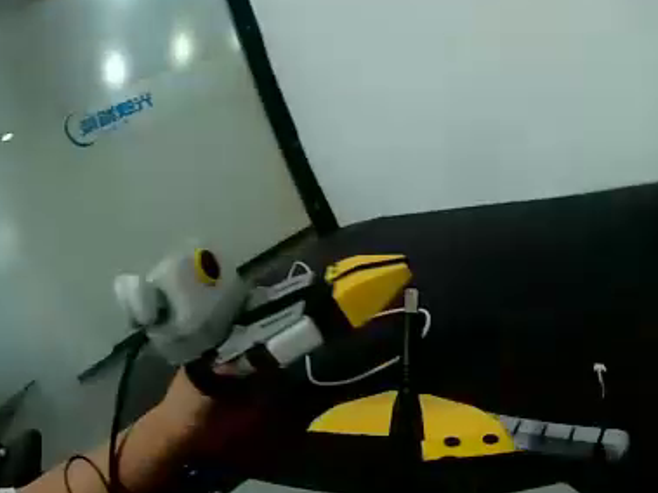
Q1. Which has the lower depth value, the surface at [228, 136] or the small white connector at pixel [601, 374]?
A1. small white connector at pixel [601, 374]

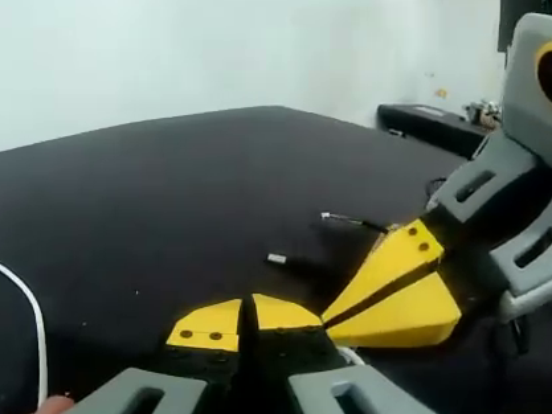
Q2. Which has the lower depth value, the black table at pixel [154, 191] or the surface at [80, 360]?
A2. surface at [80, 360]

